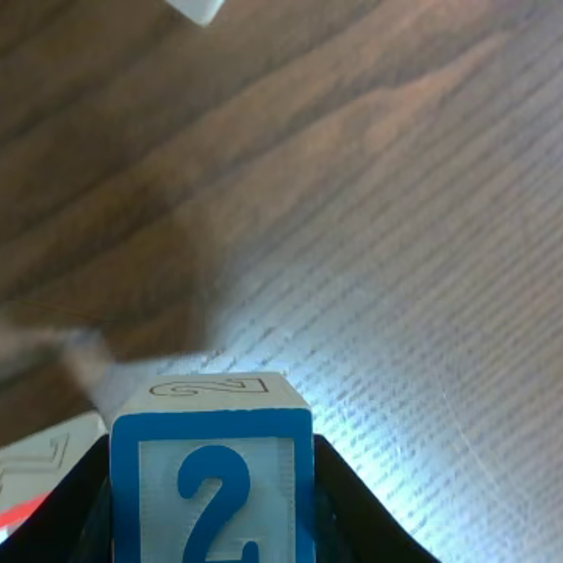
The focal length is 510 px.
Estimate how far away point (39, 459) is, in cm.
11.8
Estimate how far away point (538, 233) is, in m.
0.134
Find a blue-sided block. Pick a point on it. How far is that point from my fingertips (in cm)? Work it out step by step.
Where the fingertips would meet: at (203, 462), depth ≈ 9.5 cm
Blue-sided block: at (213, 482), depth ≈ 7.9 cm
Ahead = object depth - fingertip depth = 7.9 - 9.5 = -1.6 cm
Right of the fingertips ≈ 0.2 cm
Down from the fingertips ≈ -0.3 cm
Distance = √(ahead² + right² + down²) = √((-1.6)² + 0.2² + (-0.3)²) = 1.6 cm
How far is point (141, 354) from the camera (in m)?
0.127
